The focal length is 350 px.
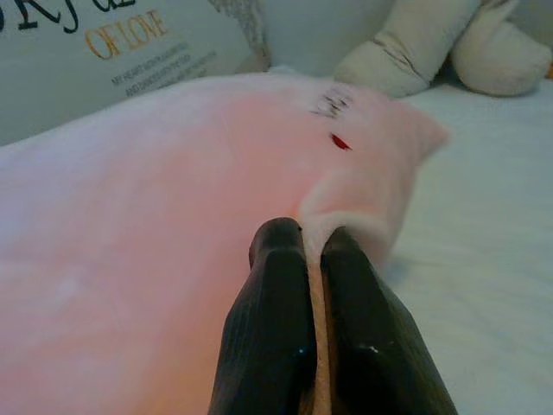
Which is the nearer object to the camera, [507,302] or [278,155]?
[278,155]

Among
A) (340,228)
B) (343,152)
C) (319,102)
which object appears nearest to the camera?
(340,228)

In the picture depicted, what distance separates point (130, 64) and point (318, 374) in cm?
56.5

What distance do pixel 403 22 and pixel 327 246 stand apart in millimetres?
902

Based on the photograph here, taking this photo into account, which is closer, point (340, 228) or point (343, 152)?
point (340, 228)

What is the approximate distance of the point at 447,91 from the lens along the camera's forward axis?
85.7 cm

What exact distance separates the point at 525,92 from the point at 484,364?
766mm

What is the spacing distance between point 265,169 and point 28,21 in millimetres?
426

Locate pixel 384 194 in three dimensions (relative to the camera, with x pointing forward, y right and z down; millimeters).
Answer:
(142, 43, -5)

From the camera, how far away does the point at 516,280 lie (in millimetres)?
394

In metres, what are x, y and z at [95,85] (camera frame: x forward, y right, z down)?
(0.464, -0.242, -0.161)

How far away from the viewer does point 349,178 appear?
5.19 inches

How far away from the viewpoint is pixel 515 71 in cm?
78.5

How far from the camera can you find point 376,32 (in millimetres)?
949

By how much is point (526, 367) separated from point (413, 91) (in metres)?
0.685

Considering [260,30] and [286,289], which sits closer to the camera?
[286,289]

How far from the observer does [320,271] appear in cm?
7.6

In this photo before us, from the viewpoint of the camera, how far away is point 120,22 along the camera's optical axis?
1.690ft

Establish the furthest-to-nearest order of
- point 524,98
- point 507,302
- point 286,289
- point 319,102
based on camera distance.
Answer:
point 524,98 > point 507,302 > point 319,102 > point 286,289

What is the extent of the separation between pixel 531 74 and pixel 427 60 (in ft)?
0.735

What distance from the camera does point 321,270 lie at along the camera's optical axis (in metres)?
0.076

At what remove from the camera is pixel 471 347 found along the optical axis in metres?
0.331

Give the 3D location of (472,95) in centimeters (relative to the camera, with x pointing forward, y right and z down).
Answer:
(83.4, 46.0, -26.3)
